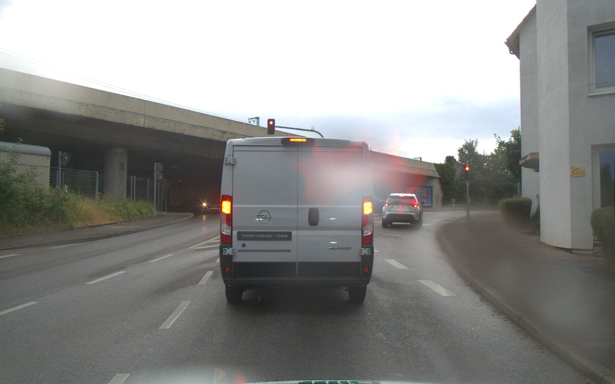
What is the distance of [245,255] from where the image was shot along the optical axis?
6617 mm

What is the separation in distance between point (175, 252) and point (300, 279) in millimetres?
7892

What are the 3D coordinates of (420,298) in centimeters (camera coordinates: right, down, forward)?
(162, 157, 774)

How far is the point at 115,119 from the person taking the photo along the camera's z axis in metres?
32.9

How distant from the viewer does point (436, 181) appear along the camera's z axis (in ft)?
238

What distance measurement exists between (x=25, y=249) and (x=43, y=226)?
414 centimetres

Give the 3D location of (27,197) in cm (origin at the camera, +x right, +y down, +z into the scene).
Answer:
(-1031, 29, 1868)

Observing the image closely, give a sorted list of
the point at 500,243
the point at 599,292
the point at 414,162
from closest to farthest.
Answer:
the point at 599,292 < the point at 500,243 < the point at 414,162

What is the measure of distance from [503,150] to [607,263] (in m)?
25.9

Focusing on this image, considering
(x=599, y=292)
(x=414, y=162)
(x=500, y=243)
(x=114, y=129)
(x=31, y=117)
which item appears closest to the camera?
(x=599, y=292)

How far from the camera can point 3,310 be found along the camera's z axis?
6815mm

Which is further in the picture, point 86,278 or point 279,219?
point 86,278

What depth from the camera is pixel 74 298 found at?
299 inches

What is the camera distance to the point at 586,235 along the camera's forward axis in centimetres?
1226

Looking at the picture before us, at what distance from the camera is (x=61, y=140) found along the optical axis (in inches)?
1366

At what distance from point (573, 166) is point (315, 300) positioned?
8798mm

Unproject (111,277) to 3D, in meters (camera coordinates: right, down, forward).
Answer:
(-3.74, 1.58, 9.62)

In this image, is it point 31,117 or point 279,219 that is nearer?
point 279,219

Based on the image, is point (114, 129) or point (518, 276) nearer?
point (518, 276)

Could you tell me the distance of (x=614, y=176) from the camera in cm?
1518

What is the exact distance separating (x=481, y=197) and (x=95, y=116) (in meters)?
58.9

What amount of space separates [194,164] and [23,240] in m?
33.0

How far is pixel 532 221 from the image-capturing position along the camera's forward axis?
68.7 feet
